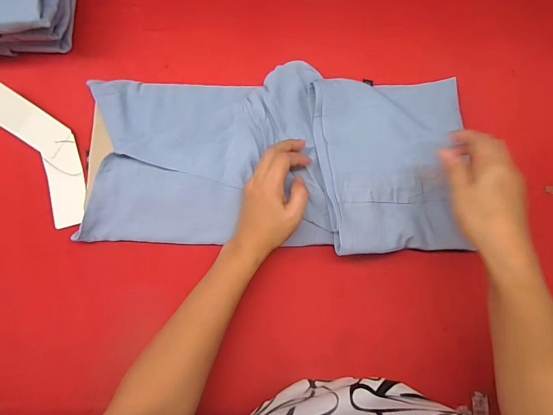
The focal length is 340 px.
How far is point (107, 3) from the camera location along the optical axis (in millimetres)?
476

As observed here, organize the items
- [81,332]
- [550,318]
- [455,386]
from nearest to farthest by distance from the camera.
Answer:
[550,318] → [455,386] → [81,332]

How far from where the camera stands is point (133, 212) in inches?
16.52

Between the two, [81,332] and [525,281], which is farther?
[81,332]

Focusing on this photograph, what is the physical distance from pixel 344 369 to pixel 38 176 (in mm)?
463

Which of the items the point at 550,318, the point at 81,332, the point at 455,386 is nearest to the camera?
the point at 550,318

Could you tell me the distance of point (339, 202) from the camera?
15.33 inches

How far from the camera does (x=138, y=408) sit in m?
0.295

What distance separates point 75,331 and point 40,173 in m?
0.214

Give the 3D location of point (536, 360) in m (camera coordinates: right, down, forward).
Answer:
(0.224, 0.132, 0.290)

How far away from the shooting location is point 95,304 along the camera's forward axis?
46.2 centimetres

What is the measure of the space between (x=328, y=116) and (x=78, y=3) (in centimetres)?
39.4

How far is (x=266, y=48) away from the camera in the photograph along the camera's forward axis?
0.502m

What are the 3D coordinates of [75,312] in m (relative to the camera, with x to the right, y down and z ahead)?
(-0.267, 0.140, 0.448)

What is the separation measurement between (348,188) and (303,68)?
0.169 m

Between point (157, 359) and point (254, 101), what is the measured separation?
31.3 cm

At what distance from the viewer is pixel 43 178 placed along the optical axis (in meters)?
0.441

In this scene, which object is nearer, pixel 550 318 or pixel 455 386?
pixel 550 318

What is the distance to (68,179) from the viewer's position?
1.446ft

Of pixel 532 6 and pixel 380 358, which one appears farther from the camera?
pixel 532 6

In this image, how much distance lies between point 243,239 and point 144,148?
0.595 ft

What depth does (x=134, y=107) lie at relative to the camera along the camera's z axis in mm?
447

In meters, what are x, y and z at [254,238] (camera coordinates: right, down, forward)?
(-0.024, 0.035, 0.373)
